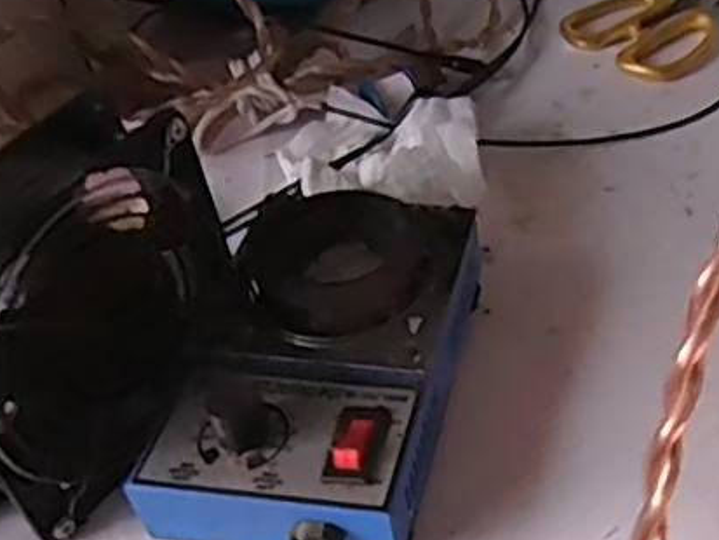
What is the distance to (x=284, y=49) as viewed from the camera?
55.7cm

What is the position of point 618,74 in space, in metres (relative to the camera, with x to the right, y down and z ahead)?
(0.147, -0.112, 0.552)

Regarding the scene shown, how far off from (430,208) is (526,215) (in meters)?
0.076

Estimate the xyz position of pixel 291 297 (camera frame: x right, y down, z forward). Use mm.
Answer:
(-23, 10, 380)

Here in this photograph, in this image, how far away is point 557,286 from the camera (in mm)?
446

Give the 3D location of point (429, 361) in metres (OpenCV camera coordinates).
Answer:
(0.026, 0.034, 0.369)

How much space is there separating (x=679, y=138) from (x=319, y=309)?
0.239m

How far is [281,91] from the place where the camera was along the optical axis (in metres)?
0.533

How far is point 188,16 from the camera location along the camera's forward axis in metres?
0.640

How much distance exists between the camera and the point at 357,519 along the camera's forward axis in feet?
1.084

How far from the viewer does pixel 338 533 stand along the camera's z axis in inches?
13.23

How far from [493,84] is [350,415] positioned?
0.275 metres

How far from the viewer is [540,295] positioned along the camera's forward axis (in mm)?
443

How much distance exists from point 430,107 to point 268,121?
0.322 ft

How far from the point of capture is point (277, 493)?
33.8 centimetres

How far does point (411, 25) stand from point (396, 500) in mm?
351

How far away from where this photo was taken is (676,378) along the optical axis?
7.36 inches
